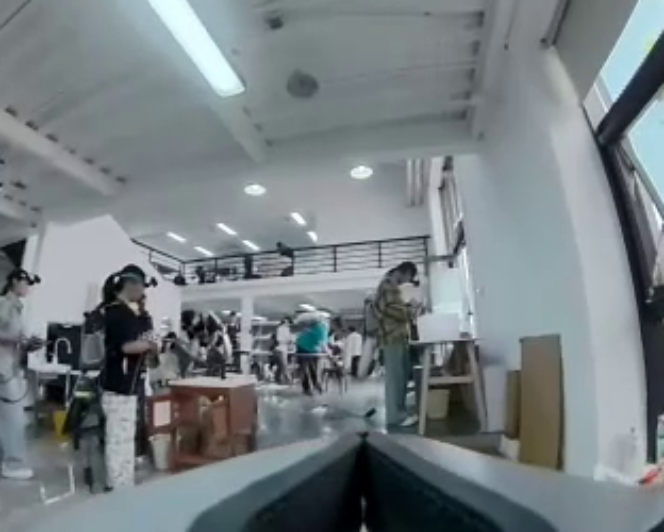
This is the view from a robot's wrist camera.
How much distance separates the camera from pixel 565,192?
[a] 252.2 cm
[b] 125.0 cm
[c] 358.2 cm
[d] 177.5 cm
b

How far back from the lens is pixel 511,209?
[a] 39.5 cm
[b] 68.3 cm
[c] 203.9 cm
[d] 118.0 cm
c

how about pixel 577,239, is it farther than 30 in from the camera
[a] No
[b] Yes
b

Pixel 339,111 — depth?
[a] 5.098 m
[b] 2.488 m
b

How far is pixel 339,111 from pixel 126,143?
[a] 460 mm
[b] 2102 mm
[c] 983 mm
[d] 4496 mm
b

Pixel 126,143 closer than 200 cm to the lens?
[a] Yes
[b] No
b

